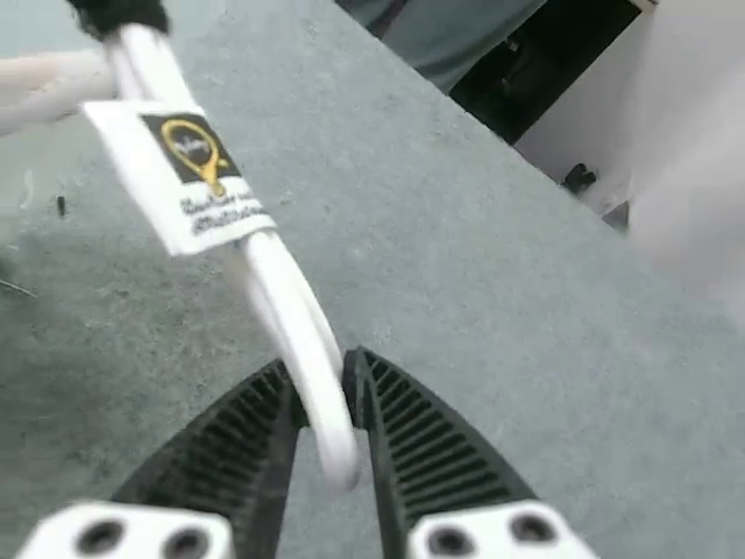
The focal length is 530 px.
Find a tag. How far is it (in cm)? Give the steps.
Pixel: (175, 165)
Endpoints: (133, 101), (224, 243)
Size in the image = √((224 − 133)² + (243 − 101)²) = 169 px
True size ≈ 3.4 cm
Distance from the camera = focal length × true size / size in the image = 530 × 3.4 / 169 = 10.7 cm
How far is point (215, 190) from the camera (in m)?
0.110
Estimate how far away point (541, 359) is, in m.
0.379
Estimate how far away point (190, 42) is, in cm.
39.5
